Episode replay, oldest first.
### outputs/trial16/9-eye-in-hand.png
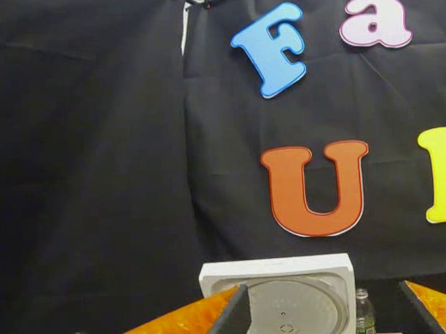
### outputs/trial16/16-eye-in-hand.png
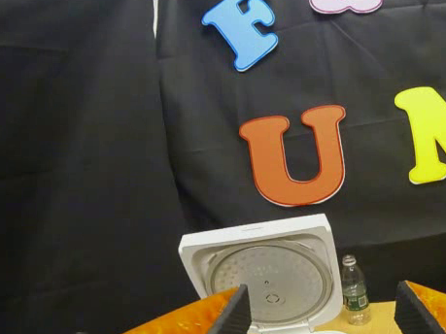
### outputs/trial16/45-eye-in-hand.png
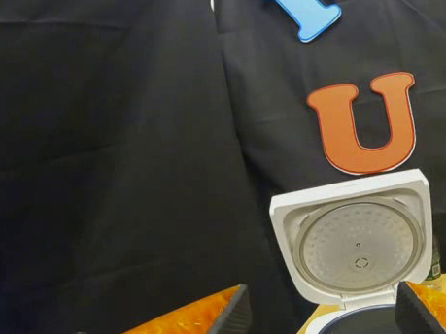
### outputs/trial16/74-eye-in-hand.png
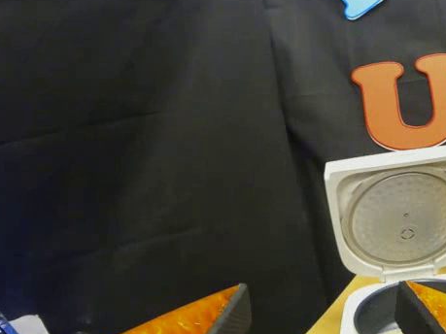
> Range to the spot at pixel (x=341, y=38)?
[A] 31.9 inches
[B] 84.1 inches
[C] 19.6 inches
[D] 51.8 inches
[A]
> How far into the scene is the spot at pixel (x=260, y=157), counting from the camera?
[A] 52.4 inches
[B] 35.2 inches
[B]
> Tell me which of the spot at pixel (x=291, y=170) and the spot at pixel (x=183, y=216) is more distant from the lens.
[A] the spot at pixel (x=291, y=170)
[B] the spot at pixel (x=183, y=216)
[A]
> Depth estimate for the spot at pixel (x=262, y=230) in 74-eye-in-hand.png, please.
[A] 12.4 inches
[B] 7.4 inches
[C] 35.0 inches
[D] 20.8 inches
[C]
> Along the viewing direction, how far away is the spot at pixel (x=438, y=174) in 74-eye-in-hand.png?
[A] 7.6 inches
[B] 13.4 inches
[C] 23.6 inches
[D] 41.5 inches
[B]
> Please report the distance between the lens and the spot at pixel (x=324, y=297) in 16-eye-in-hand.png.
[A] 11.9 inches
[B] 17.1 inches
[B]
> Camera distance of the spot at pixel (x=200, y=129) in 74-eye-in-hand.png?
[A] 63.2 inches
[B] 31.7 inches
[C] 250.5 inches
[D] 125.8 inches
[B]
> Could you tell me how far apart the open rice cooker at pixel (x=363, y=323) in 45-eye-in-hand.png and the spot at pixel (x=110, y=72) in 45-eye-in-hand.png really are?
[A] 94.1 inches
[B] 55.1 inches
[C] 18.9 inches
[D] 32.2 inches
[D]
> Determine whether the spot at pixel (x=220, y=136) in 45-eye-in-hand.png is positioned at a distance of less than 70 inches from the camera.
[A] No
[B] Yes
[B]
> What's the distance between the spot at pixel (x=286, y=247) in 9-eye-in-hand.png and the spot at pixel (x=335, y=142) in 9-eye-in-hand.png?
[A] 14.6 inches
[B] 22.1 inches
[A]
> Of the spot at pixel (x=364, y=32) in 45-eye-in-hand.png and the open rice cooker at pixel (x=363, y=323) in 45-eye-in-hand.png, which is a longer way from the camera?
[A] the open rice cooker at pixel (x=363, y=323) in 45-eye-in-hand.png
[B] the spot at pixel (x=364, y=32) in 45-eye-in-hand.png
[B]
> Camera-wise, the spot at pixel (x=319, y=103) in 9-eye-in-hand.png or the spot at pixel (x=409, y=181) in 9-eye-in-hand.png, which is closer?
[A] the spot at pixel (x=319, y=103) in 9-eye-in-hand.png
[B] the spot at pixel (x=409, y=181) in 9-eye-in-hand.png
[B]
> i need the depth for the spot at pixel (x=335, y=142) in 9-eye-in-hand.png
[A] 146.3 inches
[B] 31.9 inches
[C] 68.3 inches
[B]
